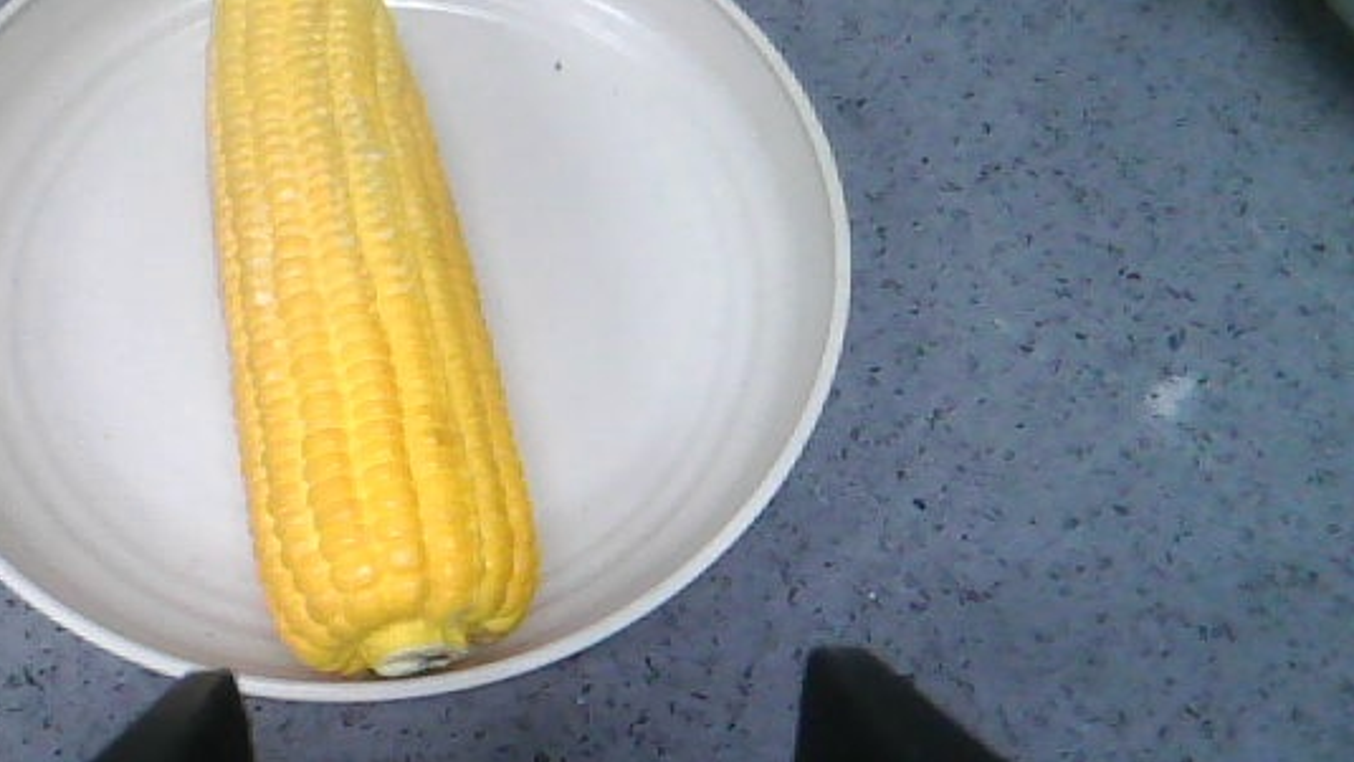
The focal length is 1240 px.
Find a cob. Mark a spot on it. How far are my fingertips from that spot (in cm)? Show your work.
Where the fingertips would meet: at (524, 736), depth ≈ 12.0 cm
Cob: at (393, 537), depth ≈ 19.9 cm
Ahead = object depth - fingertip depth = 19.9 - 12.0 = 7.9 cm
Right of the fingertips ≈ -2.1 cm
Down from the fingertips ≈ -1.2 cm
Straight-line distance = √(ahead² + right² + down²) = √(7.9² + (-2.1)² + (-1.2)²) = 8.3 cm
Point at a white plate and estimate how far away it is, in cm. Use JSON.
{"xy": [641, 165], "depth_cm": 28.5}
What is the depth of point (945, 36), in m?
0.311
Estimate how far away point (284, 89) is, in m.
0.238
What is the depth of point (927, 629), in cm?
24.8
